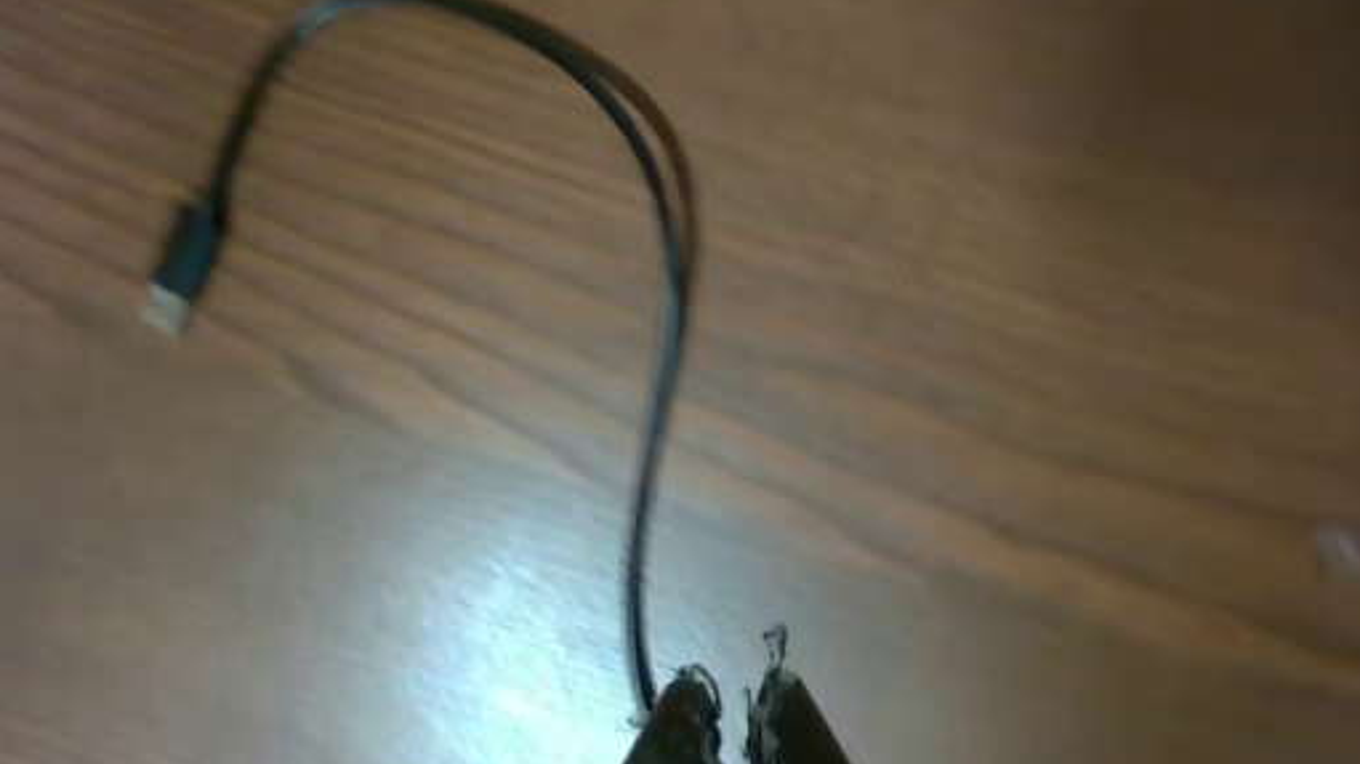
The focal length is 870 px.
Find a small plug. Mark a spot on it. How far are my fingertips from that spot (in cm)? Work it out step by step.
Where the fingertips would meet: at (710, 757), depth ≈ 9.5 cm
Small plug: at (198, 227), depth ≈ 26.3 cm
Ahead = object depth - fingertip depth = 26.3 - 9.5 = 16.8 cm
Right of the fingertips ≈ -15.8 cm
Down from the fingertips ≈ -10.0 cm
Straight-line distance = √(ahead² + right² + down²) = √(16.8² + (-15.8)² + (-10.0)²) = 25.1 cm
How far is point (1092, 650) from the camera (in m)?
0.26
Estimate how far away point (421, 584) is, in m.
0.28
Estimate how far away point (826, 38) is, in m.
0.24
